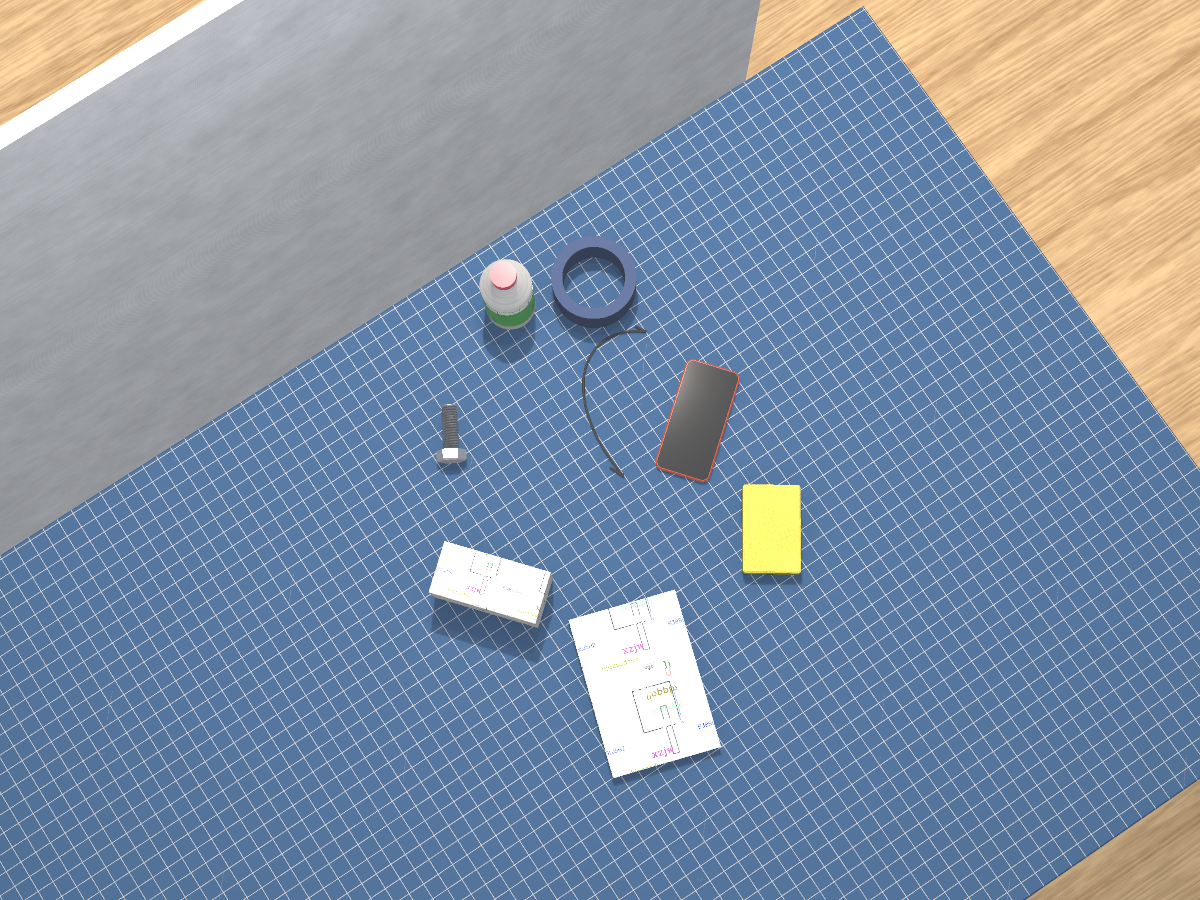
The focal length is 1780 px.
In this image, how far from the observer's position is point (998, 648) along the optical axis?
2110mm

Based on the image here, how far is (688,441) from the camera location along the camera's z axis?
2.147m

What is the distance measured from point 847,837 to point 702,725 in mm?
213

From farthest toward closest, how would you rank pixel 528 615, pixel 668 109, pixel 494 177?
pixel 668 109
pixel 494 177
pixel 528 615

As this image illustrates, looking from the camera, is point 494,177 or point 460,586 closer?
point 460,586

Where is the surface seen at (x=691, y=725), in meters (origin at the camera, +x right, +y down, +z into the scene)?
(0.107, 0.323, 2.084)

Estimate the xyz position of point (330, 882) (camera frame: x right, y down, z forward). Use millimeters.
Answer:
(-314, 504, 2074)

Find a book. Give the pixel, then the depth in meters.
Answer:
[644, 683], 2.093 meters

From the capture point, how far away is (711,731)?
2083 mm

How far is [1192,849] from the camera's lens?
283.8 cm

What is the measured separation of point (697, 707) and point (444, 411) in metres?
0.464

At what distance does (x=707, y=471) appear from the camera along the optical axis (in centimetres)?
214.0

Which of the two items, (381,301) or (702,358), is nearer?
(702,358)

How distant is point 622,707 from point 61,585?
0.689 meters

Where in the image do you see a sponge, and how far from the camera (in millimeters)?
(771, 529), 2112 millimeters

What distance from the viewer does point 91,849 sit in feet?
6.833

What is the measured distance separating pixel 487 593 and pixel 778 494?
36.7cm

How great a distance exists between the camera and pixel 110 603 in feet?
6.989

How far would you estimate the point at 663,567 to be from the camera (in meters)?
2.130
